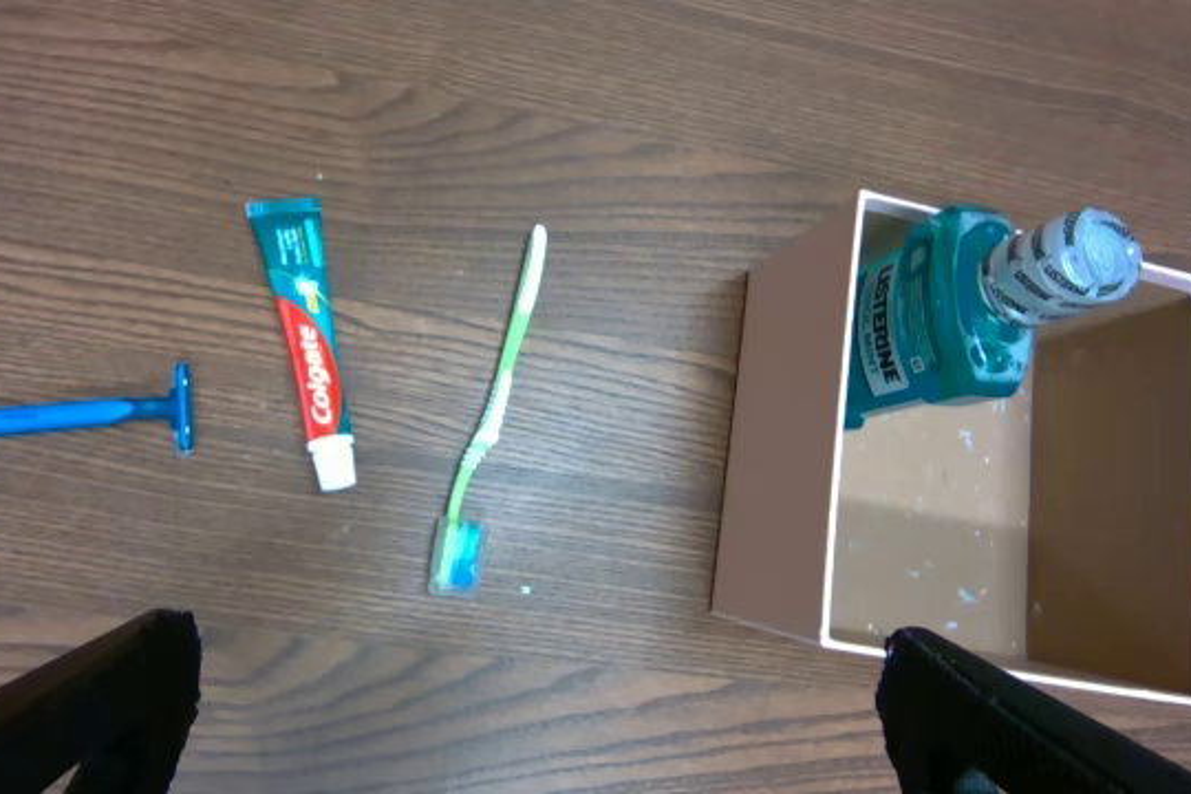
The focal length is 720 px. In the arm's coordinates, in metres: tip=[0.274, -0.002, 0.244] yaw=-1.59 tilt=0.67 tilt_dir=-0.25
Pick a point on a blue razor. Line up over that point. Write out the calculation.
Blue razor: pixel (80, 415)
Where the gripper would land: (436, 569)
Offset right in the picture ≈ -0.157 m
Offset up in the picture ≈ 0.064 m
Picture right, in the arm's axes = (cos(yaw), sin(yaw)) = (cos(-1.59), sin(-1.59)) = (-0.019, -1.000)
Picture up, in the arm's axes = (-sin(yaw), cos(yaw)) = (1.000, -0.019)
Move = offset right · picture right + offset up · picture up = -0.157 · (-0.019, -1.000) + 0.064 · (1.000, -0.019) = (0.067, 0.156) m
Target = tip + move = (0.274, -0.002) + (0.067, 0.156) = (0.341, 0.154) m
Distance to move = √(0.067² + 0.156²) = 0.170 m
Already lined up (within 0.02 m)? 0.170 ≥ 0.02, so no
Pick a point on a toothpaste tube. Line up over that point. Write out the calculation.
Toothpaste tube: pixel (285, 219)
Where the gripper would land: (436, 569)
Offset right in the picture ≈ -0.079 m
Offset up in the picture ≈ 0.164 m
Picture right, in the arm's axes = (cos(yaw), sin(yaw)) = (cos(-1.59), sin(-1.59)) = (-0.019, -1.000)
Picture up, in the arm's axes = (-sin(yaw), cos(yaw)) = (1.000, -0.019)
Move = offset right · picture right + offset up · picture up = -0.079 · (-0.019, -1.000) + 0.164 · (1.000, -0.019) = (0.166, 0.076) m
Target = tip + move = (0.274, -0.002) + (0.166, 0.076) = (0.440, 0.074) m
Distance to move = √(0.166² + 0.076²) = 0.183 m
Already lined up (within 0.02 m)? 0.183 ≥ 0.02, so no
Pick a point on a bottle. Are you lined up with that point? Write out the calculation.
Bottle: pixel (978, 283)
Where the gripper would land: (436, 569)
Offset right in the picture ≈ 0.182 m
Offset up in the picture ≈ 0.106 m
Picture right, in the arm's axes = (cos(yaw), sin(yaw)) = (cos(-1.59), sin(-1.59)) = (-0.019, -1.000)
Picture up, in the arm's axes = (-sin(yaw), cos(yaw)) = (1.000, -0.019)
Move = offset right · picture right + offset up · picture up = 0.182 · (-0.019, -1.000) + 0.106 · (1.000, -0.019) = (0.103, -0.184) m
Target = tip + move = (0.274, -0.002) + (0.103, -0.184) = (0.377, -0.186) m
Distance to move = √(0.103² + (-0.184)²) = 0.211 m
Lined up (within 0.02 m)? 0.211 ≥ 0.02, so no
